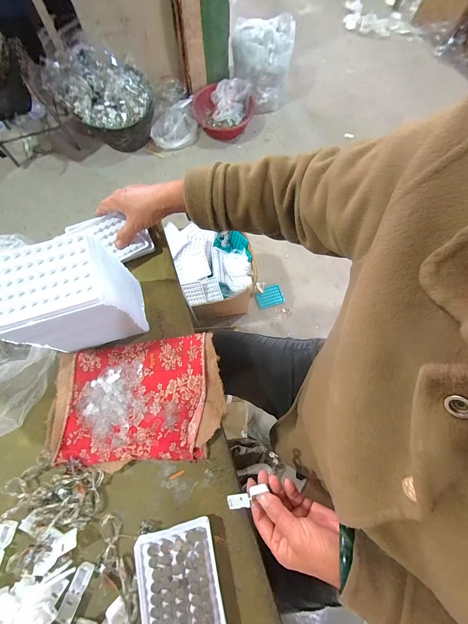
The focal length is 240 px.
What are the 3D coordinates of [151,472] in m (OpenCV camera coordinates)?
(-0.116, 0.226, 0.339)

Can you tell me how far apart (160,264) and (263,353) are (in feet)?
0.835

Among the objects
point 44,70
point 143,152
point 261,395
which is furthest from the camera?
point 143,152

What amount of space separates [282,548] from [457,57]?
2677mm

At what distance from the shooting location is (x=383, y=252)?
16.3 cm

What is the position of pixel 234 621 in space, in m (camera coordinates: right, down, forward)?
(0.001, 0.374, 0.290)

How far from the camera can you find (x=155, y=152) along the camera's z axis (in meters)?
1.369

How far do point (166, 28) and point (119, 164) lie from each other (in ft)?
2.123

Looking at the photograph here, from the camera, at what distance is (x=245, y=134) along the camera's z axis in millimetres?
1405

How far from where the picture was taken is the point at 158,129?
132.4 cm

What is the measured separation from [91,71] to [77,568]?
5.925 ft

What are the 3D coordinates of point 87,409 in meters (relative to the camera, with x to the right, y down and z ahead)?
(-0.208, 0.139, 0.342)

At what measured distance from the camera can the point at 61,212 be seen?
1228mm

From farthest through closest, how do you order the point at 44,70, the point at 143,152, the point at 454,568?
the point at 143,152
the point at 44,70
the point at 454,568

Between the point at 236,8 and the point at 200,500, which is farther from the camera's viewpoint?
the point at 236,8

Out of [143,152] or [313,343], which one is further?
[143,152]

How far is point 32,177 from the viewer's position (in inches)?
51.12

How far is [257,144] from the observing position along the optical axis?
142.1 cm

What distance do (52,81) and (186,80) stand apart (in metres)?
0.674

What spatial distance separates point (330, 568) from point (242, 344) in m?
0.314

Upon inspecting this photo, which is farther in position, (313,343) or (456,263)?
(313,343)

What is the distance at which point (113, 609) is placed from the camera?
0.280m

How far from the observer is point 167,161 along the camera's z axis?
1357 mm
